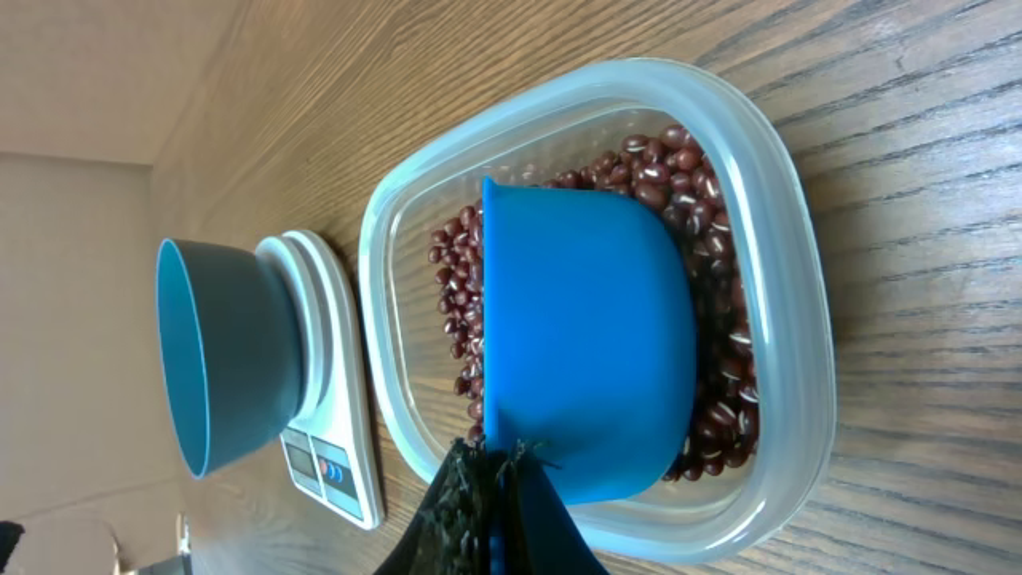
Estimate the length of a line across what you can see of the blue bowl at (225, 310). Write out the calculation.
Real size ≈ 13.8 cm
Opposite edges: (220, 247), (242, 455)
Apparent size = √((242 - 220)² + (455 - 247)²) = 209 px
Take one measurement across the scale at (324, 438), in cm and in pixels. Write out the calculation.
Real size ≈ 21.8 cm
Opposite edges: (299, 231), (337, 513)
Apparent size = √((337 - 299)² + (513 - 231)²) = 285 px
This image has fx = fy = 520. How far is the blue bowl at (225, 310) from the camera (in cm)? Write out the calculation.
Depth = focal length · real size / apparent size = 520 · 13.8 / 209 = 34.3 cm
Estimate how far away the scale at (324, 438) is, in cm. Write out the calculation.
Depth = focal length · real size / apparent size = 520 · 21.8 / 285 = 39.8 cm
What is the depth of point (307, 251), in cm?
37.3
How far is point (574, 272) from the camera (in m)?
0.115
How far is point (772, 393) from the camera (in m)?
0.093
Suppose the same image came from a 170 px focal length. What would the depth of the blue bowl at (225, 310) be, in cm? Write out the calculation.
Depth = focal length · real size / apparent size = 170 · 13.8 / 209 = 11.2 cm
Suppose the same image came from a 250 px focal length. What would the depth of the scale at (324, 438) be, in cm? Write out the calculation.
Depth = focal length · real size / apparent size = 250 · 21.8 / 285 = 19.1 cm
